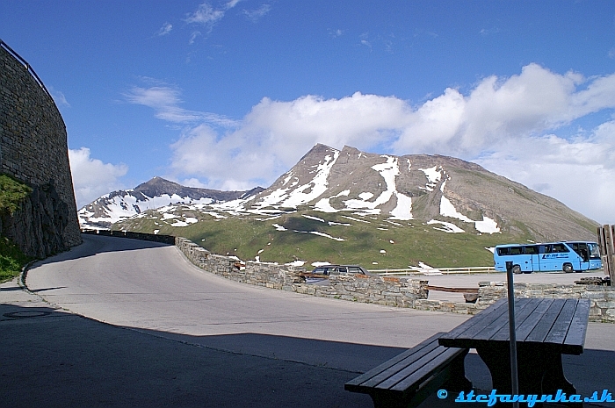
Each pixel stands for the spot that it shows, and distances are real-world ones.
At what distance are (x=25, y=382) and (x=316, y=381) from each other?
3.35 m

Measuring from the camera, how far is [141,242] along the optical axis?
141 feet

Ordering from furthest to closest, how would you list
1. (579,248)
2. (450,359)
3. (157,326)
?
(579,248) > (157,326) > (450,359)

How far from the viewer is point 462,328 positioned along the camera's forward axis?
4.93 meters

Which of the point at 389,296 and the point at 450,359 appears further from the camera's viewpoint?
the point at 389,296

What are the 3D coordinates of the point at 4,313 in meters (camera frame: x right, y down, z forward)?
(-6.69, 2.43, 10.77)

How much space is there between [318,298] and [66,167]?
3064 cm

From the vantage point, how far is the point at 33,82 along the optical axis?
31234mm

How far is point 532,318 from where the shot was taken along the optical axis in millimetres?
5250

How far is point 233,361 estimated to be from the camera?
6.75 metres

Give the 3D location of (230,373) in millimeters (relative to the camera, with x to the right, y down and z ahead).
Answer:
(-961, 2121, 6090)

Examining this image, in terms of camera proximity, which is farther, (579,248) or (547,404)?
(579,248)

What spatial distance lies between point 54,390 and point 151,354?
191 cm

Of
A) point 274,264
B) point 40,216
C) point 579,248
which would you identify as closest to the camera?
point 274,264

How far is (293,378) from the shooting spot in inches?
230

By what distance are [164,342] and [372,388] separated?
5264mm

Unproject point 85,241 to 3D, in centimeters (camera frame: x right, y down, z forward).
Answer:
(-1891, 322, 4150)

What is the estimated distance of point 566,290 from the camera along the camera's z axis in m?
13.1

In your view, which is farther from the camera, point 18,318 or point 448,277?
point 448,277

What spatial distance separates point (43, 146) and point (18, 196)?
1014 cm

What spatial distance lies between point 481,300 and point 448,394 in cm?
941

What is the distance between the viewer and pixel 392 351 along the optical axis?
26.0ft

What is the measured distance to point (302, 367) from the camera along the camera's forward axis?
6.41 m
